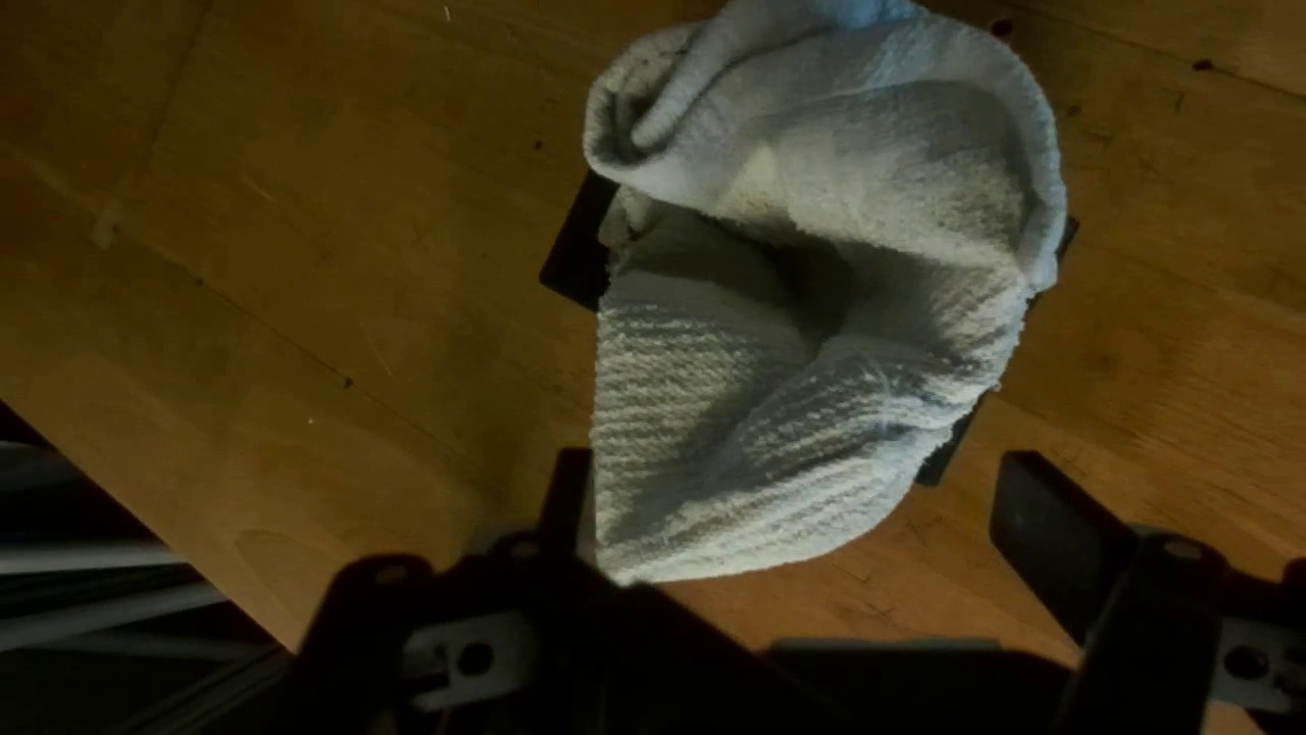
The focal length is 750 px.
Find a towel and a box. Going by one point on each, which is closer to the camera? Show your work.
Towel: pixel (705, 398), depth ≈ 20.6 cm
Box: pixel (576, 246), depth ≈ 25.0 cm
Comparison: 20.6 < 25.0
Closer to the camera: towel
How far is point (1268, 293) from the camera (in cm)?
28.6
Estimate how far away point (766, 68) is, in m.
0.183
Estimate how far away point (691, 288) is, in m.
0.227
